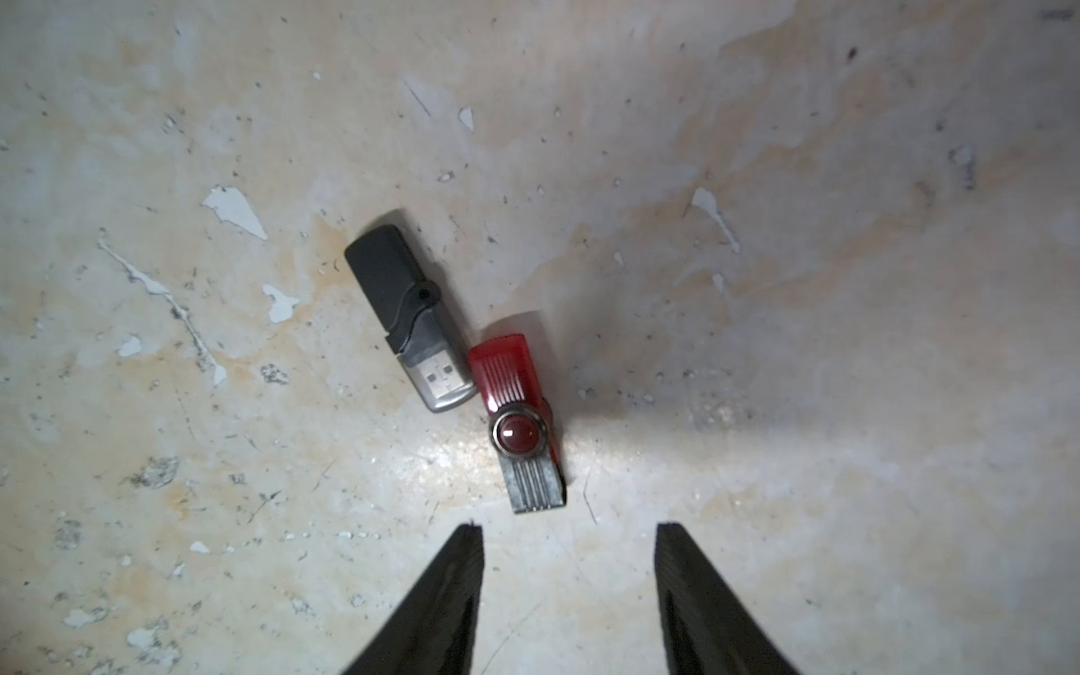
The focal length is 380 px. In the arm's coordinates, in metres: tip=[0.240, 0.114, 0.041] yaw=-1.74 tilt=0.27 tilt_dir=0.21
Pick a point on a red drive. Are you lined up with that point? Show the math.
Red drive: pixel (500, 361)
Where the gripper would land: (575, 469)
Error right in the image: about -0.023 m
Error up in the image: about 0.037 m
Image right, in the arm's axes = (cos(yaw), sin(yaw)) = (cos(-1.74), sin(-1.74)) = (-0.168, -0.986)
Image up, in the arm's axes = (-sin(yaw), cos(yaw)) = (0.986, -0.168)
Move = error right * image right + error up * image up = -0.023 * (-0.168, -0.986) + 0.037 * (0.986, -0.168) = (0.040, 0.016) m
New position = tip + move = (0.240, 0.114) + (0.040, 0.016) = (0.280, 0.130) m
Distance to move = sqrt(0.040^2 + 0.016^2) = 0.043 m
Lined up (within 0.02 m)? 0.043 >= 0.02, so no
